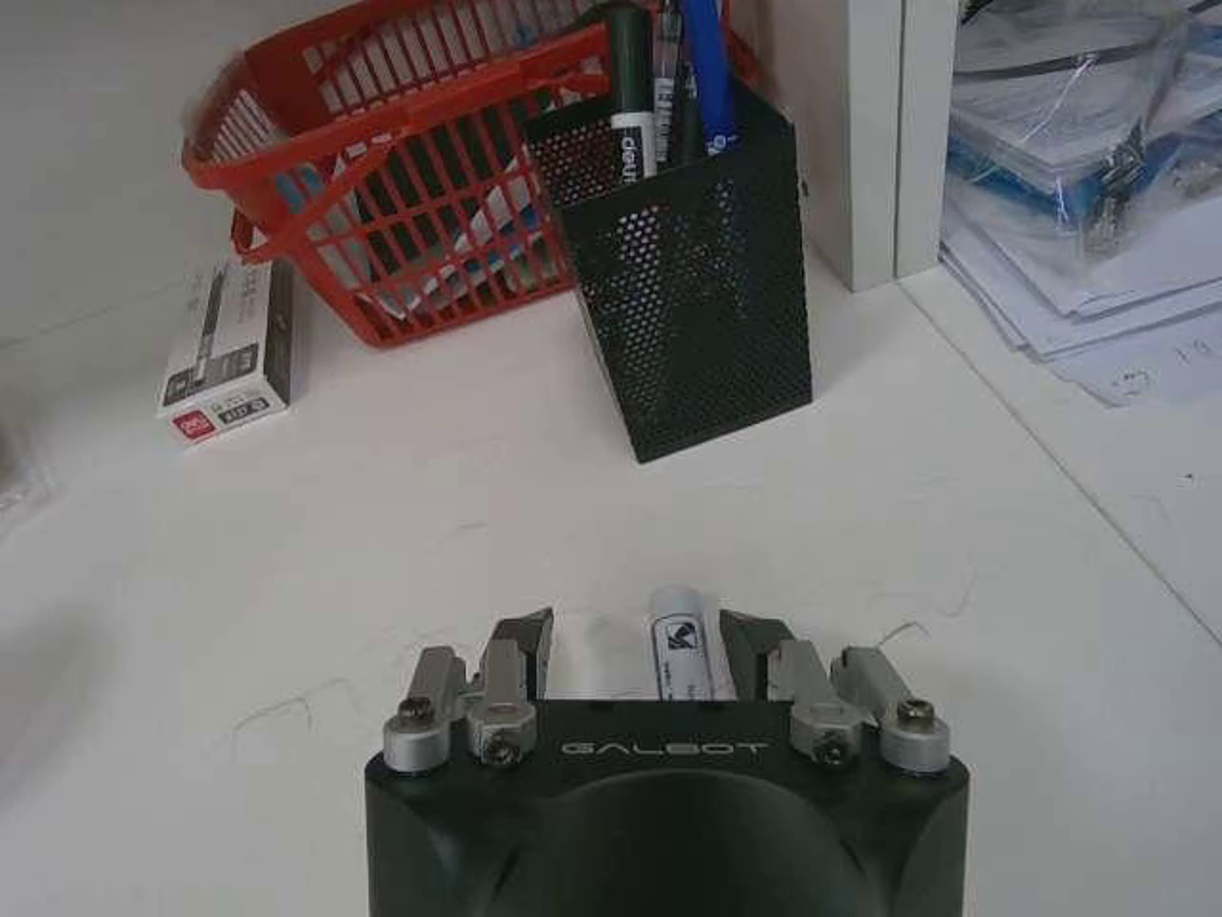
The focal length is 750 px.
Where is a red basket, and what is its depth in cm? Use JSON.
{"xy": [382, 174], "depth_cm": 30.6}
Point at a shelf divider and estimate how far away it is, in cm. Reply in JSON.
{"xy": [875, 134], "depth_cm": 27.3}
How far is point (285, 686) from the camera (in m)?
0.26
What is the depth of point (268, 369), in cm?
37.1
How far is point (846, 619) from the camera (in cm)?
22.6
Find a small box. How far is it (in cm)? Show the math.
Pixel: (233, 350)
Edges: (173, 347), (293, 355)
Span in the image = √((293 − 173)² + (355 − 347)²) = 120 px
Real span ≈ 6.5 cm
Distance from the camera = focal length × real span / span in the image = 750 × 6.5 / 120 = 40.6 cm
